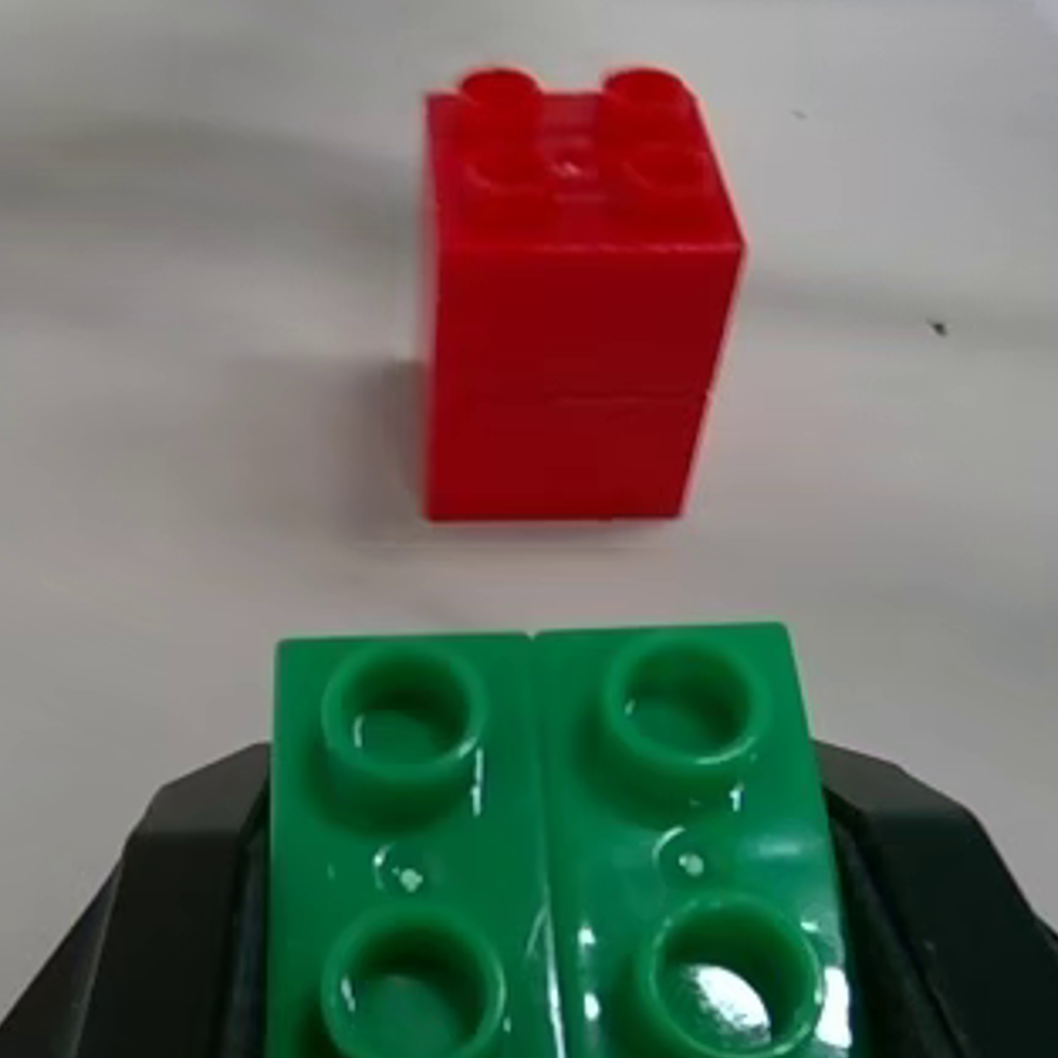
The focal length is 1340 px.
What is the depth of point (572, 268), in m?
0.130
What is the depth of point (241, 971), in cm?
7.1
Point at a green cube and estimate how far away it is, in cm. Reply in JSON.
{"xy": [556, 914], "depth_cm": 7.4}
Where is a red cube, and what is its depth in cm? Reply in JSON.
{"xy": [576, 299], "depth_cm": 13.2}
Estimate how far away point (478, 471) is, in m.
0.147
